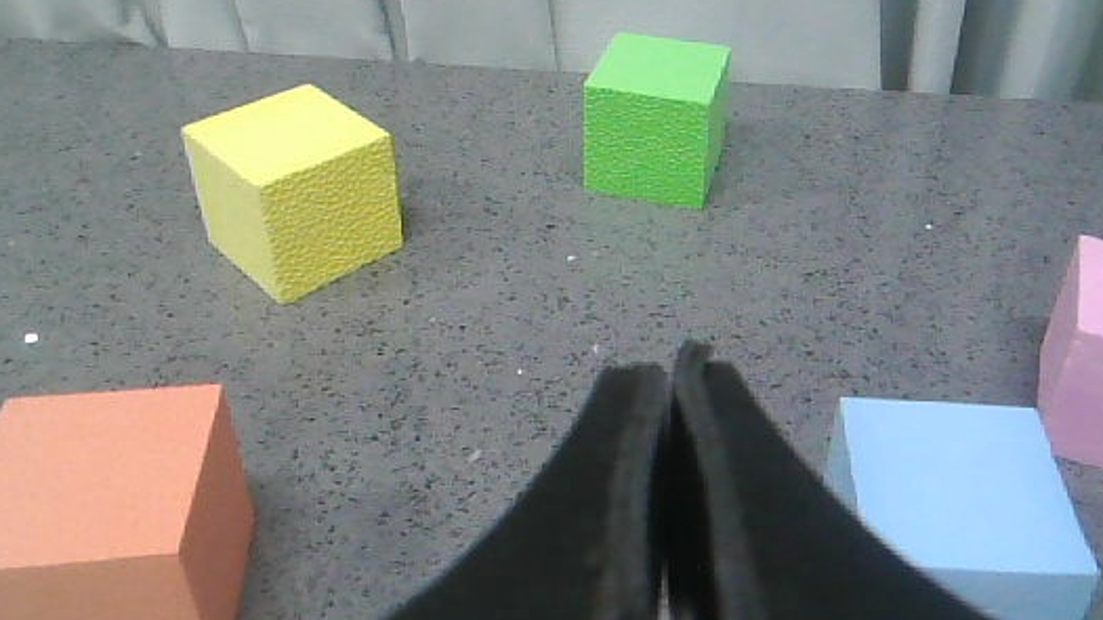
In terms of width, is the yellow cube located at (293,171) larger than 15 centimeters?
Nope.
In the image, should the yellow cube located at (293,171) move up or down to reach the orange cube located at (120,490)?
Down.
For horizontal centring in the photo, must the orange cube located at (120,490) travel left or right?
Right.
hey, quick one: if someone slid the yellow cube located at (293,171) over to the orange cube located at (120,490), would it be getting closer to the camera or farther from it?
Closer.
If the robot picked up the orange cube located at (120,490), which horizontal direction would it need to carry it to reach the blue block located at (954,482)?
Right.
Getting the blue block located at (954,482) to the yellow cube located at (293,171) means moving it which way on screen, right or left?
Left.
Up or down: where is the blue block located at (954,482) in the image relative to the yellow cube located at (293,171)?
Down.
